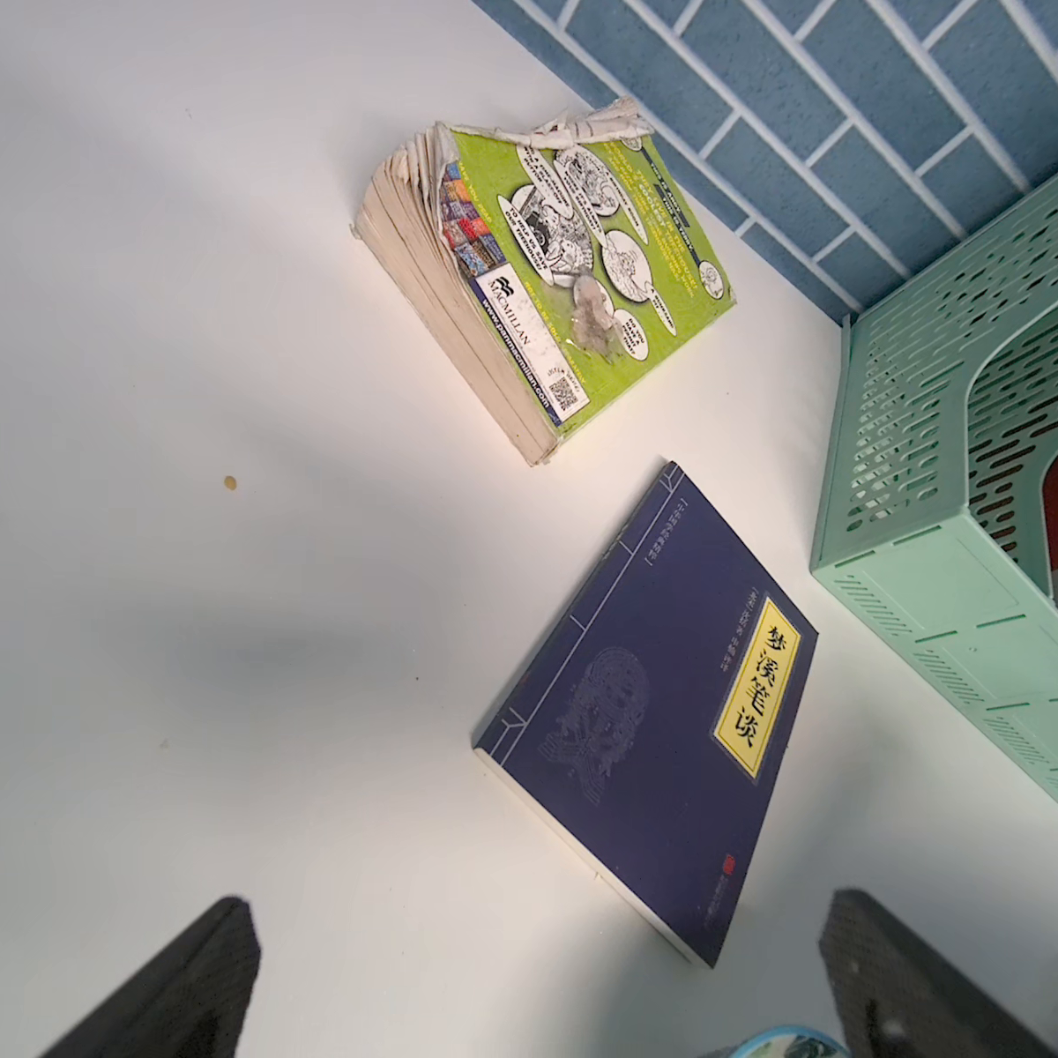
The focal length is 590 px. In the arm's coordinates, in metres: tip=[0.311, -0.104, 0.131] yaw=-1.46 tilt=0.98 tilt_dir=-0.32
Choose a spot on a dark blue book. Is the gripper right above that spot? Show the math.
Dark blue book: at (633, 736)
Spot straight below the gripper: (342, 864)
Offset right in the image ≈ 0.116 m
Offset up in the image ≈ 0.043 m
Image right, in the arm's axes = (cos(yaw), sin(yaw)) = (cos(-1.46), sin(-1.46)) = (0.111, -0.994)
Image up, in the arm's axes = (-sin(yaw), cos(yaw)) = (0.994, 0.111)
Move = offset right * image right + offset up * image up = 0.116 * (0.111, -0.994) + 0.043 * (0.994, 0.111) = (0.056, -0.111) m
Target = tip + move = (0.311, -0.104) + (0.056, -0.111) = (0.367, -0.215) m
Distance to move = sqrt(0.056^2 + (-0.111)^2) = 0.124 m
Lined up (within 0.02 m)? 0.124 >= 0.02, so no
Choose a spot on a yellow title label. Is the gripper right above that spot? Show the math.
Yellow title label: at (768, 655)
Spot straight below the gripper: (342, 864)
Offset right in the image ≈ 0.209 m
Offset up in the image ≈ 0.088 m
Image right, in the arm's axes = (cos(yaw), sin(yaw)) = (cos(-1.46), sin(-1.46)) = (0.111, -0.994)
Image up, in the arm's axes = (-sin(yaw), cos(yaw)) = (0.994, 0.111)
Move = offset right * image right + offset up * image up = 0.209 * (0.111, -0.994) + 0.088 * (0.994, 0.111) = (0.111, -0.198) m
Target = tip + move = (0.311, -0.104) + (0.111, -0.198) = (0.422, -0.302) m
Distance to move = sqrt(0.111^2 + (-0.198)^2) = 0.227 m
Lined up (within 0.02 m)? 0.227 >= 0.02, so no
